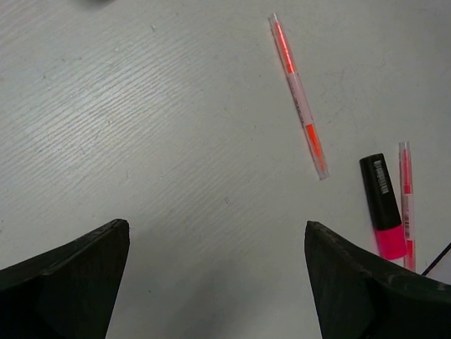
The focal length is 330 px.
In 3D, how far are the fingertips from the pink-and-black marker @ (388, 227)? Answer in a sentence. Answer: Right now, the pink-and-black marker @ (388, 227) is 23.6 centimetres from the gripper tips.
